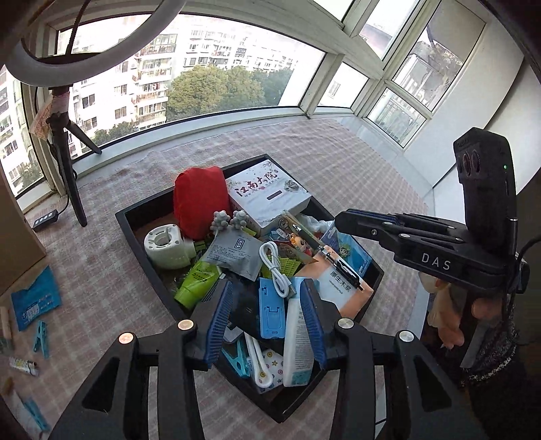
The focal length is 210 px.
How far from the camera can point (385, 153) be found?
96.1 cm

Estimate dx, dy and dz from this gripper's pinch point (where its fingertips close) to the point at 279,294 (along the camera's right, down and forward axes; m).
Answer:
(0.015, 0.045, 0.116)

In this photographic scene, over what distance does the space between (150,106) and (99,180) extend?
197 millimetres

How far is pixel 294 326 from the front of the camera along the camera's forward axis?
8.84 inches

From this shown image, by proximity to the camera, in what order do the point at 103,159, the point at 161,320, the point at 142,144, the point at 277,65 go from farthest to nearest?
the point at 277,65 > the point at 142,144 > the point at 103,159 > the point at 161,320

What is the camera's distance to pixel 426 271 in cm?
9.4

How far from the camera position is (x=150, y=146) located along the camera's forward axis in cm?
38.9

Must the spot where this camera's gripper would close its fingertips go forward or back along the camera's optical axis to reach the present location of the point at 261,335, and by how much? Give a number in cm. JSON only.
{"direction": "forward", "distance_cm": 8.9}

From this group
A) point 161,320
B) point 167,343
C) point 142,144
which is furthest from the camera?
point 142,144

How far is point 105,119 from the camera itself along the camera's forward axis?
0.927 feet

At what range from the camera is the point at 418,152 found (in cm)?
106.4

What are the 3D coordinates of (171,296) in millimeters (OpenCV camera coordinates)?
(-110, 77, 212)

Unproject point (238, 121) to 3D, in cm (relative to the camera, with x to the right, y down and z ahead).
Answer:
(-8.5, -31.9, 55.4)

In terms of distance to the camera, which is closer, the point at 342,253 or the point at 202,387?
the point at 202,387

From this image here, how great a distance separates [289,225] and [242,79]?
1.502ft

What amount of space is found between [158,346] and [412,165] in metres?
1.56

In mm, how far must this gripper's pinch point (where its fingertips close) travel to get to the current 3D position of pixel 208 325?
59

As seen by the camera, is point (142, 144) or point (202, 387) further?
point (142, 144)

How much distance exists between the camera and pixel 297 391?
20.4 cm

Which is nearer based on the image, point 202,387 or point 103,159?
point 202,387

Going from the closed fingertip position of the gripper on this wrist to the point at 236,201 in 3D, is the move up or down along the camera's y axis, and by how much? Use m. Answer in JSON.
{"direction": "up", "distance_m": 0.080}

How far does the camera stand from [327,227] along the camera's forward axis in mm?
359

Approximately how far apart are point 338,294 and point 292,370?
12.3 centimetres

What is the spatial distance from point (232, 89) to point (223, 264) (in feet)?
1.65

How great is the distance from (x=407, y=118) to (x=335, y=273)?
1.40 m

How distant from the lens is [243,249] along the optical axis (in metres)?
0.26

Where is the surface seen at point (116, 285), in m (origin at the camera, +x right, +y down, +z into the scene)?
(-0.212, 0.079, 0.228)
